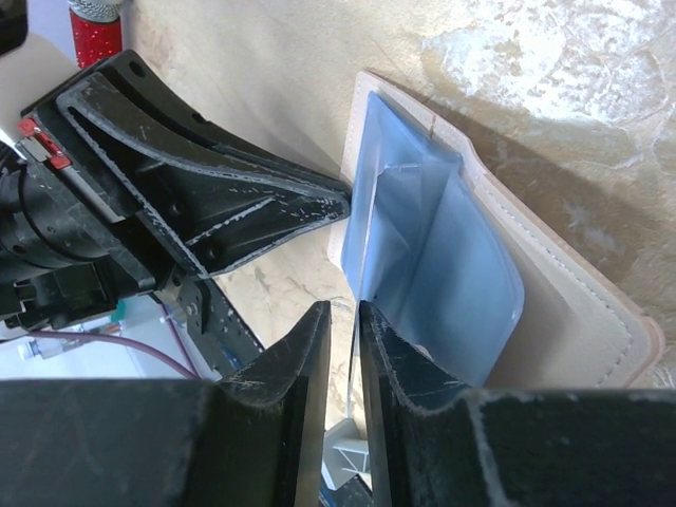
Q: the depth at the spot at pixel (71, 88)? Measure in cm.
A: approximately 15.3 cm
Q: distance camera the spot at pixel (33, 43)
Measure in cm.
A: approximately 16.8 cm
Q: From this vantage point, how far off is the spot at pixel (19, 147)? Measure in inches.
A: approximately 5.9 in
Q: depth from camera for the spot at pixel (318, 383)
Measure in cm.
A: approximately 9.4 cm
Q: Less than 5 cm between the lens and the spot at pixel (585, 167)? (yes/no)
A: no
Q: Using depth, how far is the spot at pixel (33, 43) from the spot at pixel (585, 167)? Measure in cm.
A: approximately 21.3 cm
